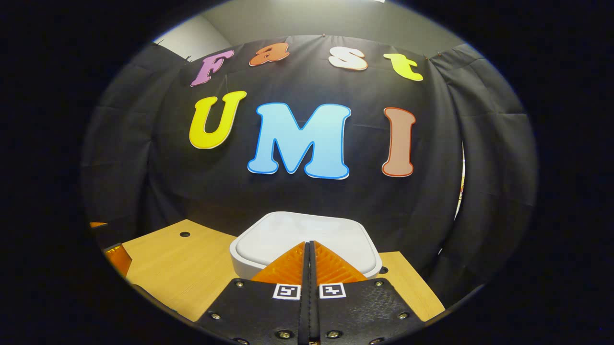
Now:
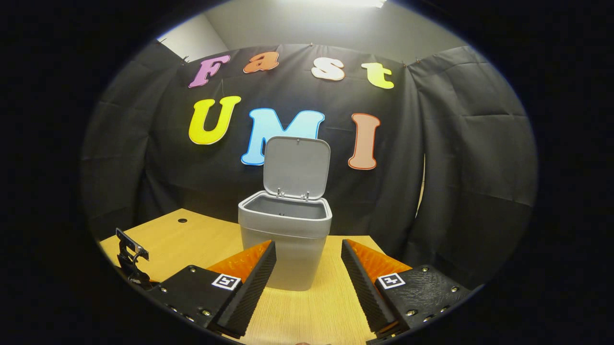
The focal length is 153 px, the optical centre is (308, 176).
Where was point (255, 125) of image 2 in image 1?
[265, 123]
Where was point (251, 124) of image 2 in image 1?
[259, 122]
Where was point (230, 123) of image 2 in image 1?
[234, 122]
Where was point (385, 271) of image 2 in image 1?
on the gripper
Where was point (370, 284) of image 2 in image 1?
on the gripper
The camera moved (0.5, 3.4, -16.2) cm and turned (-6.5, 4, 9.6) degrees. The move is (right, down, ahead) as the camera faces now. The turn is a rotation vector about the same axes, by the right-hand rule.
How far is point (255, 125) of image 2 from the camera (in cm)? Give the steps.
Match in image 1: (265, 123)
Lens distortion: too large to triangulate
Depth by eye ≈ 61.6 cm
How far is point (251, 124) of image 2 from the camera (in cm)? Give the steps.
Match in image 1: (259, 122)
Lens distortion: too large to triangulate
Depth by eye ≈ 62.7 cm
